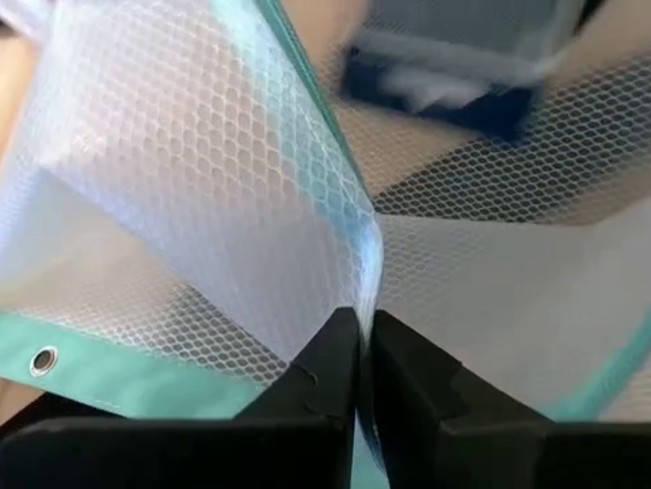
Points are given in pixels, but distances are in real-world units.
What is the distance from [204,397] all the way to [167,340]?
31 mm

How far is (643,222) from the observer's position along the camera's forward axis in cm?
19.7

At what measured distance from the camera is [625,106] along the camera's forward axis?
0.668 ft

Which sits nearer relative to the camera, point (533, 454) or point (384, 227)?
point (533, 454)

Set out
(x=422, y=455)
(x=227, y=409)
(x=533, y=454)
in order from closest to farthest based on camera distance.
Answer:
(x=533, y=454), (x=422, y=455), (x=227, y=409)

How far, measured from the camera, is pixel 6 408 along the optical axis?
20.8cm

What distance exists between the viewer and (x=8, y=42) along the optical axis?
0.770 feet

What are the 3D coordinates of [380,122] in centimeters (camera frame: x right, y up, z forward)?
(2.6, 5.8, 21.2)

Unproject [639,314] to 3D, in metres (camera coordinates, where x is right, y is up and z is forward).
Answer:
(0.138, -0.031, 0.191)

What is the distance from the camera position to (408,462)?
69mm

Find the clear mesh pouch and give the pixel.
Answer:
[185,204]

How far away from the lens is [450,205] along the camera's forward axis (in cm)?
20.4

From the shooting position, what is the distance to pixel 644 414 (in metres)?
0.186

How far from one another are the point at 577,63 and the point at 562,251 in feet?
0.300

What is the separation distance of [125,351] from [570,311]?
20.1cm

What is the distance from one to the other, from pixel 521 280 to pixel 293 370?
0.158 m

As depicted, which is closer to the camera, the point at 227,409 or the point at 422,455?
the point at 422,455

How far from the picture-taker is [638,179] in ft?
0.653
